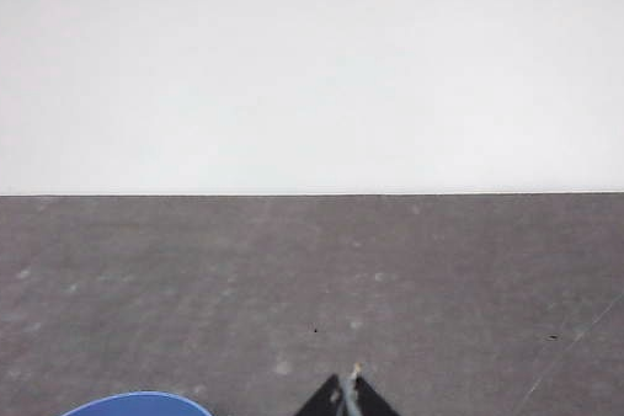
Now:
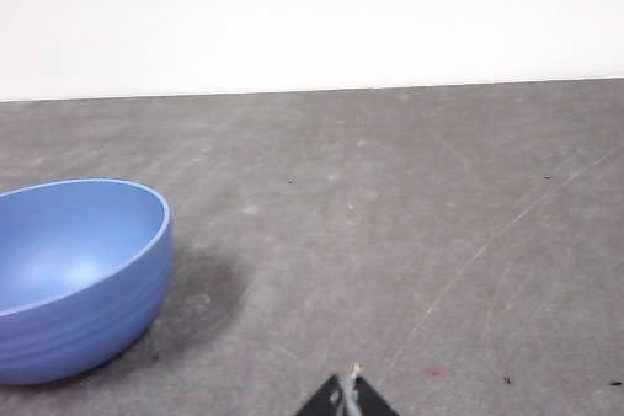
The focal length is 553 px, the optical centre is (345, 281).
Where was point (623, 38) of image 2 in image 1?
[623, 157]
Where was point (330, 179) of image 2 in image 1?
[353, 327]
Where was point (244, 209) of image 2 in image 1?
[276, 368]
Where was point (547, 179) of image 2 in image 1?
[554, 338]
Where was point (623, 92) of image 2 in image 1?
[622, 215]
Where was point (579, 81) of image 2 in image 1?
[580, 195]
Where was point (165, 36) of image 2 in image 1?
[186, 144]
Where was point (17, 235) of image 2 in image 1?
out of view
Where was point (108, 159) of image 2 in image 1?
[141, 289]
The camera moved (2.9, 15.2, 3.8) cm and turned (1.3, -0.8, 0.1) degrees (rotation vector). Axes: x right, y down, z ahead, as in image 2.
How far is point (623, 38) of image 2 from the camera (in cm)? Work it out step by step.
Same point in image 1: (623, 157)
Lens distortion: small
Corrected for the turn = (623, 157) rotated by (-1.3, 0.8, -0.1) degrees = (631, 169)
Parallax in y = 169 - 38 = 131 px
Pixels from centre = 169 - 281 = -112 px
Depth = (focal length * move down - pixels from centre * move ahead) / parallax = (553 * 15.2 - (-112) * 3.8) / 131 = (8405.6 - (-425.6)) / 131 = 8831.2 / 131 = 67.4 cm
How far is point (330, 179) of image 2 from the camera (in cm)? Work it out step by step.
Same point in image 1: (353, 327)
Lens distortion: small
Corrected for the turn = (353, 327) rotated by (-1.3, 0.8, -0.1) degrees = (361, 340)
Parallax in y = 340 - 179 = 161 px
Pixels from centre = 340 - 281 = 59 px
Depth = (focal length * move down - pixels from centre * move ahead) / parallax = (553 * 15.2 - 59 * 3.8) / 161 = (8405.6 - 224.2) / 161 = 8181.4 / 161 = 50.8 cm
